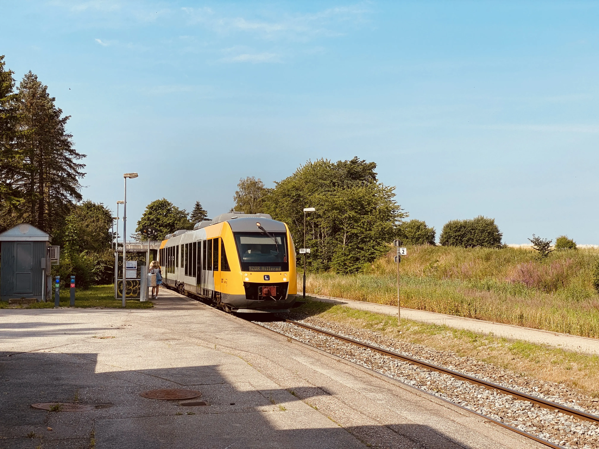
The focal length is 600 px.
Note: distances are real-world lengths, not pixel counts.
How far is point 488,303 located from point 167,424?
49.0 ft

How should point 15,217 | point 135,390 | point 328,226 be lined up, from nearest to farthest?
point 135,390
point 15,217
point 328,226

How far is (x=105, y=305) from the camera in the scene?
23.5m

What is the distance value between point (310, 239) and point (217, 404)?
52.2 m

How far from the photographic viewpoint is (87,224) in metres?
68.4

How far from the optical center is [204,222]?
25562mm

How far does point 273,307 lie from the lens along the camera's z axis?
65.6ft

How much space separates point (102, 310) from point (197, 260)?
528 centimetres

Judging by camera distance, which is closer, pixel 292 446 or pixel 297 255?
pixel 292 446

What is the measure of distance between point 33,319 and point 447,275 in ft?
78.4

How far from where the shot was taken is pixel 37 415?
7.14 meters

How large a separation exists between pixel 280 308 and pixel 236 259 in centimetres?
222

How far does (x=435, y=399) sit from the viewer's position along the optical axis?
872 centimetres

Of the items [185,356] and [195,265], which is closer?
[185,356]

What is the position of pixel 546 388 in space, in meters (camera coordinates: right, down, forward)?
(4.32, 2.87, 10.57)

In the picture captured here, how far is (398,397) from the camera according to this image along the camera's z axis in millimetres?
8836

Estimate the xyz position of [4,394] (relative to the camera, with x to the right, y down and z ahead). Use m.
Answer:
(-3.98, 2.30, 8.17)

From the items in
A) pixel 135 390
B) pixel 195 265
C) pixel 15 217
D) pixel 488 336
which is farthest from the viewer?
pixel 15 217

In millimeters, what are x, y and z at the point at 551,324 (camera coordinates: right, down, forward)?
(6812, 2691, 16328)

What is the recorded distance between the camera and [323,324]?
2052cm

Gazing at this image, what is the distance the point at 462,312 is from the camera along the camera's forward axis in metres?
20.0

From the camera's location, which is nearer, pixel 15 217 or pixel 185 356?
pixel 185 356

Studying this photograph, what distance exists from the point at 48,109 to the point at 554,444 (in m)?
47.7
